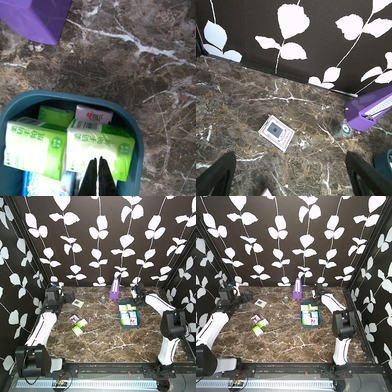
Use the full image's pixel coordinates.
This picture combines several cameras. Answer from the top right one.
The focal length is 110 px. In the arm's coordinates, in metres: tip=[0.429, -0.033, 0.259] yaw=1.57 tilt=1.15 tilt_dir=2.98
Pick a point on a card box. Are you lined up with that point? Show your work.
Card box: at (276, 133)
Spot straight below the gripper: (260, 175)
Error right in the image: about 0.026 m
Error up in the image: about 0.095 m
Image right, in the arm's axes = (cos(yaw), sin(yaw)) = (cos(1.57), sin(1.57)) = (0.001, 1.000)
Image up, in the arm's axes = (-sin(yaw), cos(yaw)) = (-1.000, 0.001)
Move = error right * image right + error up * image up = 0.026 * (0.001, 1.000) + 0.095 * (-1.000, 0.001) = (-0.095, 0.026) m
Goal = tip + move = (0.429, -0.033) + (-0.095, 0.026) = (0.334, -0.007) m
Length of the move = sqrt((-0.095)^2 + 0.026^2) = 0.098 m
Lined up (within 0.02 m)? 0.098 >= 0.02, so no
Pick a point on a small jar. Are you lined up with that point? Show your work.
Small jar: at (343, 130)
Spot straight below the gripper: (260, 175)
Error right in the image: about 0.246 m
Error up in the image: about 0.120 m
Image right, in the arm's axes = (cos(yaw), sin(yaw)) = (cos(1.57), sin(1.57)) = (0.001, 1.000)
Image up, in the arm's axes = (-sin(yaw), cos(yaw)) = (-1.000, 0.001)
Move = error right * image right + error up * image up = 0.246 * (0.001, 1.000) + 0.120 * (-1.000, 0.001) = (-0.120, 0.246) m
Goal = tip + move = (0.429, -0.033) + (-0.120, 0.246) = (0.309, 0.213) m
Length of the move = sqrt((-0.120)^2 + 0.246^2) = 0.274 m
Lined up (within 0.02 m)? 0.274 >= 0.02, so no
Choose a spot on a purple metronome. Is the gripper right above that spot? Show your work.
Purple metronome: at (374, 108)
Spot straight below the gripper: (260, 175)
Error right in the image: about 0.352 m
Error up in the image: about 0.183 m
Image right, in the arm's axes = (cos(yaw), sin(yaw)) = (cos(1.57), sin(1.57)) = (0.001, 1.000)
Image up, in the arm's axes = (-sin(yaw), cos(yaw)) = (-1.000, 0.001)
Move = error right * image right + error up * image up = 0.352 * (0.001, 1.000) + 0.183 * (-1.000, 0.001) = (-0.183, 0.352) m
Goal = tip + move = (0.429, -0.033) + (-0.183, 0.352) = (0.246, 0.319) m
Length of the move = sqrt((-0.183)^2 + 0.352^2) = 0.397 m
Lined up (within 0.02 m)? 0.397 >= 0.02, so no
